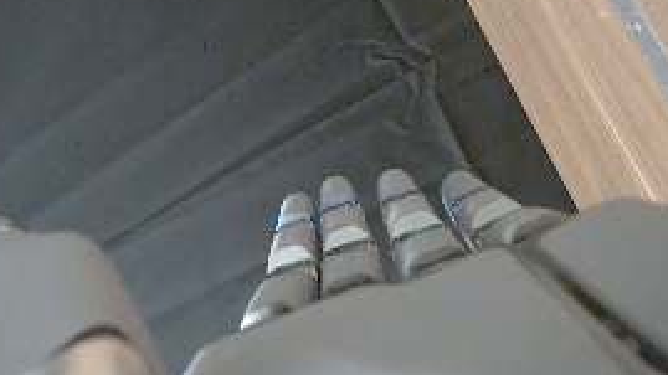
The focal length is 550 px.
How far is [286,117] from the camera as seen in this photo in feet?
2.041

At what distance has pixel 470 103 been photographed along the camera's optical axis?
59.4 cm

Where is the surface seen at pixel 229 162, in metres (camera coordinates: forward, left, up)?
(0.627, 0.123, 0.027)

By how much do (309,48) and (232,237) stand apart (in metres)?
0.216

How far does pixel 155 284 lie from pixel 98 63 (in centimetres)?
26.9

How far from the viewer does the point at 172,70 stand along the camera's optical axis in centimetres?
65.0

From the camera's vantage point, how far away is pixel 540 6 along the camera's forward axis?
437 millimetres

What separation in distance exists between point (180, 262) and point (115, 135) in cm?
16.9

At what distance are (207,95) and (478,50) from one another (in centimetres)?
30.6

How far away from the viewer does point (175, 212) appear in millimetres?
631

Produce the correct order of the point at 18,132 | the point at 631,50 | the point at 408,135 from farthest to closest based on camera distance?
the point at 18,132 → the point at 408,135 → the point at 631,50

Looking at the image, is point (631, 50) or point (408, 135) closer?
point (631, 50)

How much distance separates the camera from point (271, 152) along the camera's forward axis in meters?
0.621

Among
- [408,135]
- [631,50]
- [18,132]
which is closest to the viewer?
[631,50]

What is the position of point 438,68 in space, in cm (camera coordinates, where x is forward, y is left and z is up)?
(60.1, -10.8, 11.9)

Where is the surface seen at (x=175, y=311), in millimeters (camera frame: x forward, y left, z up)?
(620, 183, -128)

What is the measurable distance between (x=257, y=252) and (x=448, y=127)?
24.0cm

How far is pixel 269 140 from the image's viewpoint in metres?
0.622

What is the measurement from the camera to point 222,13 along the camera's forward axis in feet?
2.123

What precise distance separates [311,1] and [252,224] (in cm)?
24.7

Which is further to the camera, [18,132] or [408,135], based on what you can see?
[18,132]

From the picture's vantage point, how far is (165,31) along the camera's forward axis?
0.658 metres
